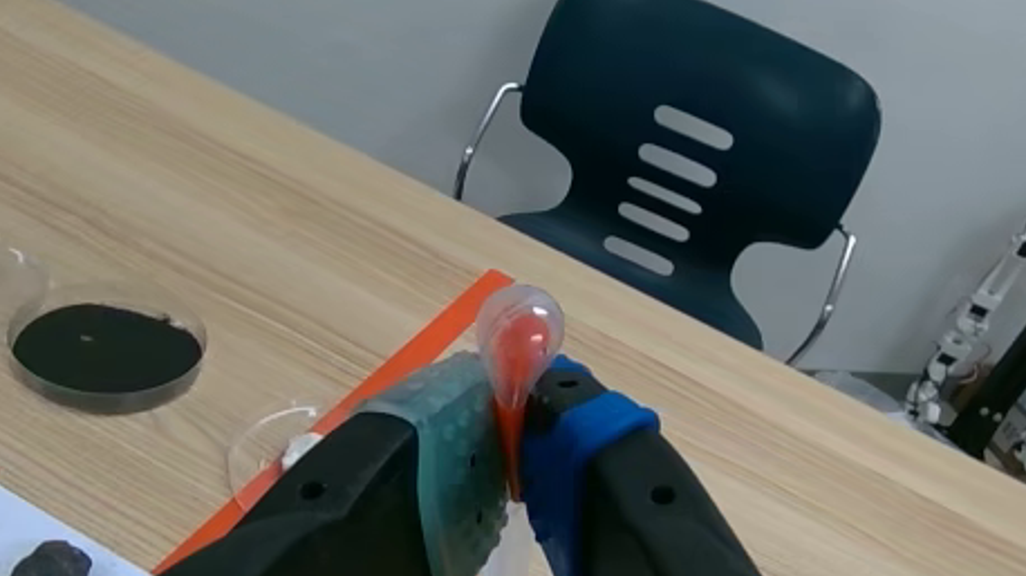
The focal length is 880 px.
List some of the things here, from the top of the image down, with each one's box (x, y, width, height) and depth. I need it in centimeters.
- petri dish with black powder: [9, 282, 197, 133]; 43.3 cm
- clear petri dish: [226, 399, 99, 108]; 42.5 cm

